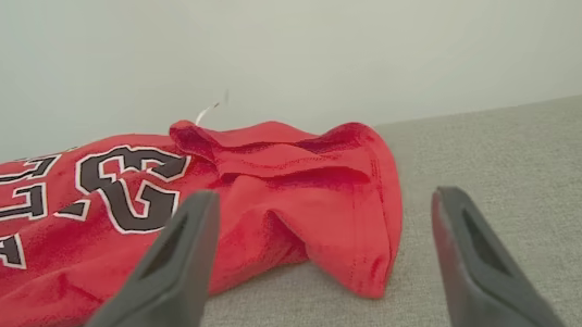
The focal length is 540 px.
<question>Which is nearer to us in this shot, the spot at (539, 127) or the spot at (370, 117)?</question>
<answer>That's the spot at (539, 127).</answer>
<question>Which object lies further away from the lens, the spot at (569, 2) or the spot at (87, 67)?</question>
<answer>That would be the spot at (87, 67).</answer>
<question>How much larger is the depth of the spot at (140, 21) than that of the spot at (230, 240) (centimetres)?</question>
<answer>Around 31.7 cm deeper.</answer>
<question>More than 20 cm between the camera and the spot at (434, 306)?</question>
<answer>yes</answer>
